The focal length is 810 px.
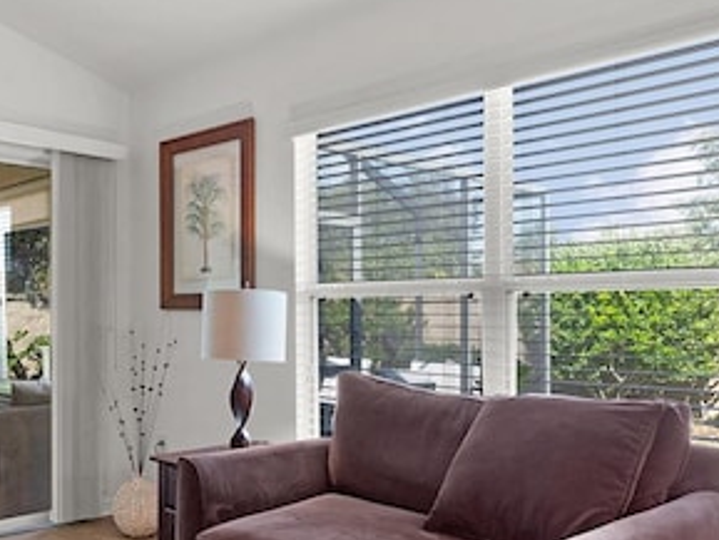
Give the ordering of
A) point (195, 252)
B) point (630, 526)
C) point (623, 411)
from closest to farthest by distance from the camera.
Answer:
point (630, 526) < point (623, 411) < point (195, 252)

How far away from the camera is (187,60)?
4.09m

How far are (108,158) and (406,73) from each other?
184 centimetres

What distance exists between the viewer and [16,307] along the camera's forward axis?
391 centimetres

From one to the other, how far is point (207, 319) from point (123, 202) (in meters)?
1.59

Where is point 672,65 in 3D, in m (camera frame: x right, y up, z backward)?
(0.91, 0.60, -2.71)

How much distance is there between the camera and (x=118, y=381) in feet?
14.1

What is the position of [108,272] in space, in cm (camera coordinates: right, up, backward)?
(-137, -1, -427)

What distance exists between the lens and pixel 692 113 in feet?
8.75

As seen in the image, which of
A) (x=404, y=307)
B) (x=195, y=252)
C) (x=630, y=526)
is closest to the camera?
(x=630, y=526)

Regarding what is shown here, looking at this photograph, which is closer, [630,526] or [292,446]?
[630,526]

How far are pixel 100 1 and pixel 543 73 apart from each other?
6.57 feet

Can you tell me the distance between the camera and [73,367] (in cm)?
408

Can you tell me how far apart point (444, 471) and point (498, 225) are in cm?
92

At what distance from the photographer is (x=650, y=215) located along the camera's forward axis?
2.72 m

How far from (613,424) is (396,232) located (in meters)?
1.33

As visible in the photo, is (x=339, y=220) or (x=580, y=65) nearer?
(x=580, y=65)

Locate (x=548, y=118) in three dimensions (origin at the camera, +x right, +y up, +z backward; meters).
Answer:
(0.61, 0.50, -2.94)

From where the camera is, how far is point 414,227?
327 centimetres

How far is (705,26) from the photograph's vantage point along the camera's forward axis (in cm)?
260

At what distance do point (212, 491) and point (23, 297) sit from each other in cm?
201

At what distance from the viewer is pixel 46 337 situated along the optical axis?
402 cm

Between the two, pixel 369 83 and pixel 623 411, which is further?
pixel 369 83
